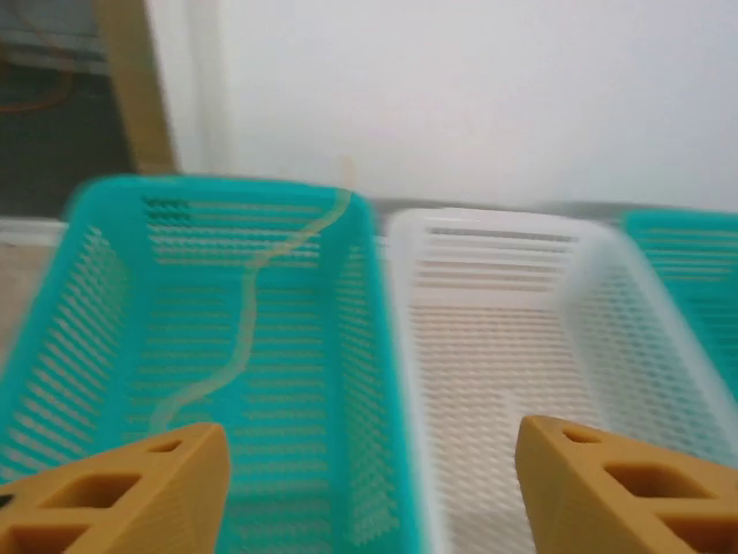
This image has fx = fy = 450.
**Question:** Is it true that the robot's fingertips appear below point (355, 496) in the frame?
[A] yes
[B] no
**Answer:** B

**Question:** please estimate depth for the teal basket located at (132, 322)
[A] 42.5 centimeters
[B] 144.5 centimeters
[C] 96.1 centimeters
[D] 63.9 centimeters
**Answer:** A

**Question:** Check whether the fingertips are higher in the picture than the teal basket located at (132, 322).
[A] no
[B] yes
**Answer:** A

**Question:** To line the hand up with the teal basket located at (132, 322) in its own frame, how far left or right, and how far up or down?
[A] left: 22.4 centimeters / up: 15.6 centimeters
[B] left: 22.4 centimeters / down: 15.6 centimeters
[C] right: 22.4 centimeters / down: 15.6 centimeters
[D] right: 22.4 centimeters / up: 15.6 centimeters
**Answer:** B

